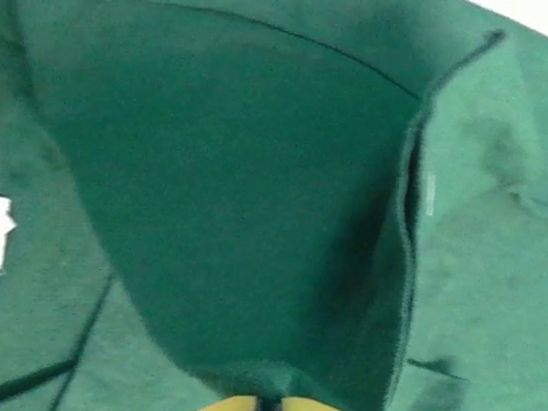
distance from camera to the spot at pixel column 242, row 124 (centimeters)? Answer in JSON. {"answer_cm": 22.0}
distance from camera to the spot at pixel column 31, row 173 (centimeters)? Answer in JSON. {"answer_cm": 18.9}
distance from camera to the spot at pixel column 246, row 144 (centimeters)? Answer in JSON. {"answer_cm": 22.1}
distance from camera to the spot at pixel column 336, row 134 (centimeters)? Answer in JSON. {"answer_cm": 23.8}
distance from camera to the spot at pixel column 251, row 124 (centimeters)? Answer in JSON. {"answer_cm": 22.2}
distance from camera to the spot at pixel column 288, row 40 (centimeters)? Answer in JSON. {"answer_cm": 22.9}
